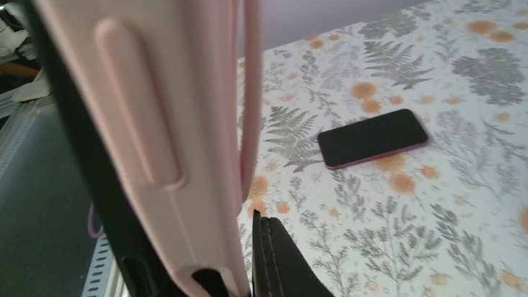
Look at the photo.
Does the left half of the photo contain less or more of the black phone at (387, 135) than the right half?
Less
Nudging the pink case at (138, 9) so it sits nearer the image's vertical centre line means moving it which way, left or right?
Right
